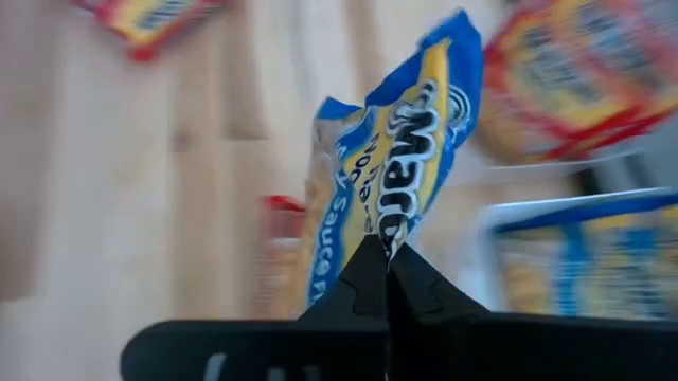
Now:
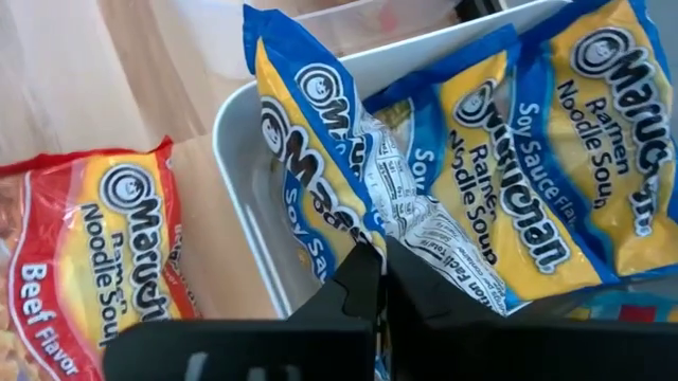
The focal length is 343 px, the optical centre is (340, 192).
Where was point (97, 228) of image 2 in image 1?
hidden
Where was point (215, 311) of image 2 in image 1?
hidden
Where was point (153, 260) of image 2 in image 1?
hidden
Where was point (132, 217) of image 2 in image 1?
hidden
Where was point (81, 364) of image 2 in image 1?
hidden
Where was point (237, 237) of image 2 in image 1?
hidden
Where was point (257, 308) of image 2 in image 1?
hidden
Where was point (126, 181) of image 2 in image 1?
hidden
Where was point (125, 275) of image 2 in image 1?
hidden
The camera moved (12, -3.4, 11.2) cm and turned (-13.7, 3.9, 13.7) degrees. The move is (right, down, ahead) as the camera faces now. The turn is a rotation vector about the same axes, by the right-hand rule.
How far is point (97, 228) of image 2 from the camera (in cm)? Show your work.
Match in image 1: hidden, so can't triangulate
Depth by eye ≈ 15.8 cm
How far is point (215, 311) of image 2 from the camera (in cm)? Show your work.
Match in image 1: hidden, so can't triangulate
Depth by eye ≈ 19.2 cm
